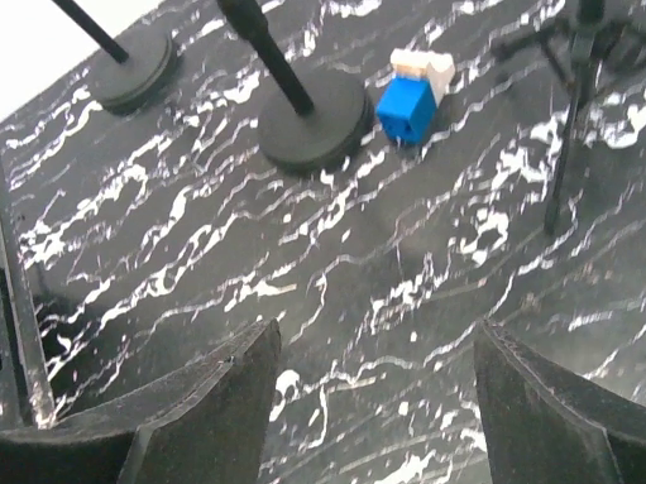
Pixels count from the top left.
Does the small blue block fit in 0.11 metres of space side to side?
Answer: Yes
Work out how far the small blue block is from the camera's viewpoint. Give it in m. Use a full sentence.
Answer: Relative to the camera, the small blue block sits at a depth of 0.388 metres.
I'm trying to figure out if the tripod located at (630, 54) or the stand located at (130, 71) is closer to the camera. Which? Use a full sentence.
Answer: Between the tripod located at (630, 54) and the stand located at (130, 71), the one that comes first in depth is the tripod.
